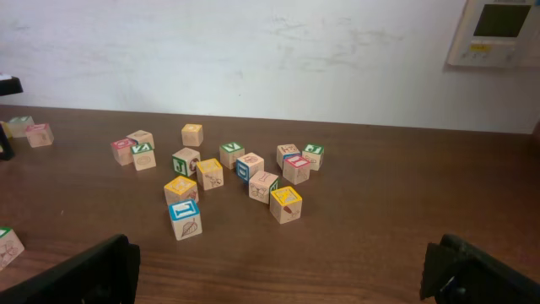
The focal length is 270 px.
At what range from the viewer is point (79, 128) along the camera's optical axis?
55.1 cm

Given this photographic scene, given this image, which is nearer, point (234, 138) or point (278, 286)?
point (278, 286)

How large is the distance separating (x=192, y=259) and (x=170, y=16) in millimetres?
463

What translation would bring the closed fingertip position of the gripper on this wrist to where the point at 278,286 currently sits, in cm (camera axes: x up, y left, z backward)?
(-9.7, -1.1, -17.1)

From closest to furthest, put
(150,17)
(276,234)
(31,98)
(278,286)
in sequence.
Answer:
(278,286) → (276,234) → (150,17) → (31,98)

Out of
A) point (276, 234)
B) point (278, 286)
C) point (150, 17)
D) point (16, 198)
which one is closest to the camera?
point (278, 286)

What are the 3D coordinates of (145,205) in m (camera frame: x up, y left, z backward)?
(-0.072, 0.161, -0.360)

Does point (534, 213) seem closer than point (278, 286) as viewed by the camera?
No

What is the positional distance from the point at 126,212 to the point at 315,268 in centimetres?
24.4

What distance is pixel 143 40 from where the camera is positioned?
556mm

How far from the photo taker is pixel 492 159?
0.502m

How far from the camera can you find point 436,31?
51.8 centimetres

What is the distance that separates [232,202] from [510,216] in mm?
376

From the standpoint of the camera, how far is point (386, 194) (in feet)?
1.306

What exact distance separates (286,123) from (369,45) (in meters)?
0.229

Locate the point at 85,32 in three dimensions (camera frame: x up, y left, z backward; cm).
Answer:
(24.2, 37.1, -55.3)

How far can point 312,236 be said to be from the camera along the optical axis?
1.058 ft

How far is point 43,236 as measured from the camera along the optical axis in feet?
1.011

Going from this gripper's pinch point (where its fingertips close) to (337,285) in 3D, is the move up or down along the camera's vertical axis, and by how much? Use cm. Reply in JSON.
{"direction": "down", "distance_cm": 9.7}

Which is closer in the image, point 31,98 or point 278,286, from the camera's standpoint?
point 278,286

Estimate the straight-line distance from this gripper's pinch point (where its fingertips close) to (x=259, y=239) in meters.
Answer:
0.231

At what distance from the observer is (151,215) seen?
1.127 ft

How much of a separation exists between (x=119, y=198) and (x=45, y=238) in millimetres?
88

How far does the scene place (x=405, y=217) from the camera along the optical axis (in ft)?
1.174

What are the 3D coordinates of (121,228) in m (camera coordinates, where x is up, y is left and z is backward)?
(-0.092, 0.173, -0.323)

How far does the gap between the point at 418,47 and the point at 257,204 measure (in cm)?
44.6

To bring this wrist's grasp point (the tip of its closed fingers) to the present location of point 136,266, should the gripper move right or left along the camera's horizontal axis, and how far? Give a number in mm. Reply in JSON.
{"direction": "left", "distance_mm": 44}
